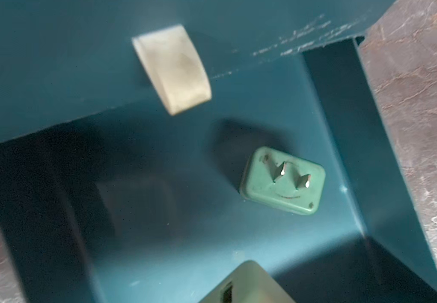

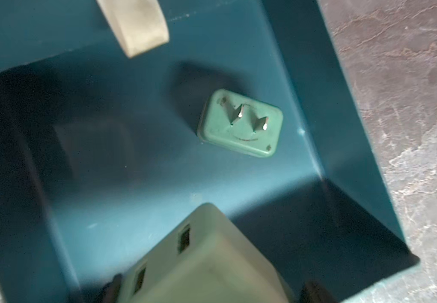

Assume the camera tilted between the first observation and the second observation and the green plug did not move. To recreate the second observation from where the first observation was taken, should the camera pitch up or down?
down
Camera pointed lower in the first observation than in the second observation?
no
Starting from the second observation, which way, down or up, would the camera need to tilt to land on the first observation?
up
